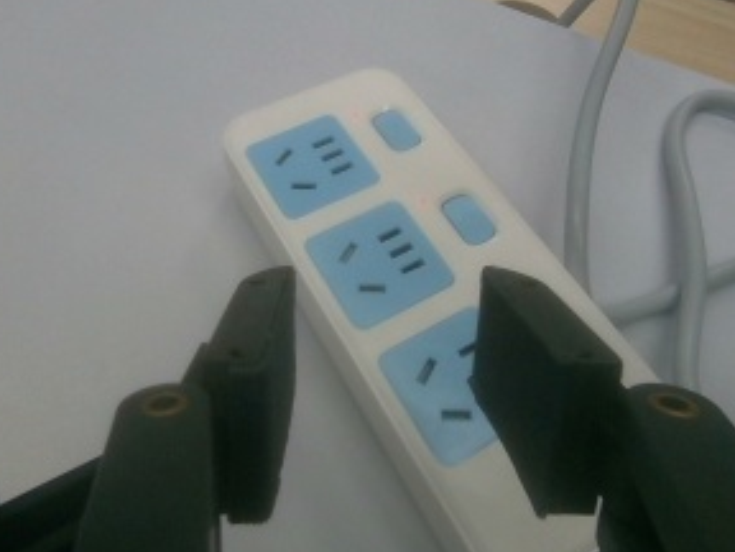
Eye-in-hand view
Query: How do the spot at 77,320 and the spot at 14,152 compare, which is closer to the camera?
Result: The spot at 77,320.
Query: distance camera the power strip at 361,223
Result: Roughly 171 millimeters.
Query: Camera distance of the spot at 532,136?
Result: Roughly 233 millimeters.
